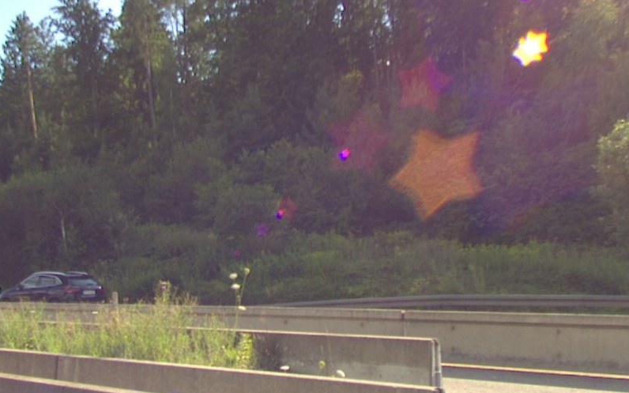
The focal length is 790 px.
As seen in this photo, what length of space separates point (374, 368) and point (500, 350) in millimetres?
5265

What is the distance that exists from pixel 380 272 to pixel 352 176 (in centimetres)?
1345

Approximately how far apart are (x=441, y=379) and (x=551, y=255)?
25.8 meters

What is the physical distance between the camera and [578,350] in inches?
433

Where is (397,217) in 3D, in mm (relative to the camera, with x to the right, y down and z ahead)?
(5105, 1322, 51773)

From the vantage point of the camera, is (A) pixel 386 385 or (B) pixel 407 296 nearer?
(A) pixel 386 385

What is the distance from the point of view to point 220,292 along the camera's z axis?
33.3m

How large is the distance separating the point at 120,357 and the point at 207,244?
34.8 meters

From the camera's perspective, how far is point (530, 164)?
3952 cm

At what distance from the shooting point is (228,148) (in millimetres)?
61159

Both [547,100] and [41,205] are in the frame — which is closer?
[41,205]

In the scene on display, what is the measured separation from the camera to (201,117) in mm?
75105

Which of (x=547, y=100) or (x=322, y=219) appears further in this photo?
(x=547, y=100)

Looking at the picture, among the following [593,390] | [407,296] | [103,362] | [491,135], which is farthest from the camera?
[491,135]

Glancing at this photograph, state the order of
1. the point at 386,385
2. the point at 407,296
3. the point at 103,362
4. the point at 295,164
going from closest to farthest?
the point at 103,362
the point at 386,385
the point at 407,296
the point at 295,164

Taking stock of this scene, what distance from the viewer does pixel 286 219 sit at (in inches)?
1525

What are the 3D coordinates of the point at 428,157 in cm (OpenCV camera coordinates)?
(713, -235, 5276)

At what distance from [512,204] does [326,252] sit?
10.0 meters

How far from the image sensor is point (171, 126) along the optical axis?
6713 cm

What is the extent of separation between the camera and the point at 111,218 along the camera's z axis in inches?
1616

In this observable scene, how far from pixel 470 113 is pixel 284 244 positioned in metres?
16.7

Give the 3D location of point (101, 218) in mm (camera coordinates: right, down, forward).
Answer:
(-11343, 1082, 40954)

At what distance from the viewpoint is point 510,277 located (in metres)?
29.8
